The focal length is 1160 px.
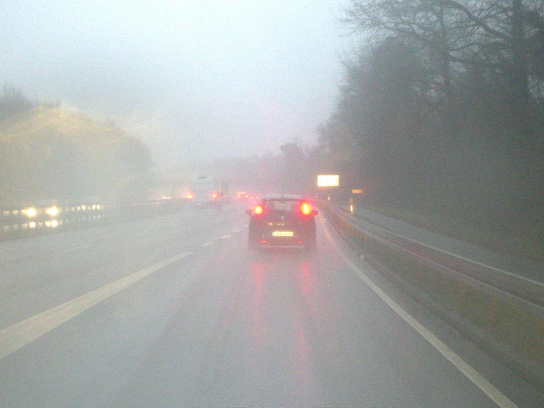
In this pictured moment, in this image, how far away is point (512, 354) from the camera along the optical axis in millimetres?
10966

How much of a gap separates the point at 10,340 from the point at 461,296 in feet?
21.4

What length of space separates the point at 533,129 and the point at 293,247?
27484 millimetres

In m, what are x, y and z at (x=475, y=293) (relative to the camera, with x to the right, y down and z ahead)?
(2.90, 1.27, 16.60)

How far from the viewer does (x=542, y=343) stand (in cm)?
1089

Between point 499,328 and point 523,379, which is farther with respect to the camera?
point 499,328

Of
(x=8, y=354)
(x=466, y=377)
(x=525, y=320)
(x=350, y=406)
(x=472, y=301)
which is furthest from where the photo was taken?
(x=472, y=301)

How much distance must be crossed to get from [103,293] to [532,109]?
31.8m

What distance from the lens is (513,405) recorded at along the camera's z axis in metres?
8.58

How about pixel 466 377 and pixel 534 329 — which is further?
pixel 534 329

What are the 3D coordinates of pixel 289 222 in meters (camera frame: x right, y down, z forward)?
(0.41, 0.42, 27.27)

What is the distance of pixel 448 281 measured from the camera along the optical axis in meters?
18.1

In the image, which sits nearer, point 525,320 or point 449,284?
point 525,320

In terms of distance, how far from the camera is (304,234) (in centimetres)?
2730

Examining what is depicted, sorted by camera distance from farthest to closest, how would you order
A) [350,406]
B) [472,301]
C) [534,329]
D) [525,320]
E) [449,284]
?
[449,284], [472,301], [525,320], [534,329], [350,406]

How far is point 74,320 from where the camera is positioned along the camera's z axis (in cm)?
1370

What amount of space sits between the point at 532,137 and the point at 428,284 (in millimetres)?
35245

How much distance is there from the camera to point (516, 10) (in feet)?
150

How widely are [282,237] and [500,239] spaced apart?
1195 cm

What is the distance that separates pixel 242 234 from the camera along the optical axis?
89.5ft

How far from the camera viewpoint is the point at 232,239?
2728 centimetres

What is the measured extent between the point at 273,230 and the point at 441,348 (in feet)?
52.2

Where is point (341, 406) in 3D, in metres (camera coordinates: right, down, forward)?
(0.50, 1.46, 8.43)
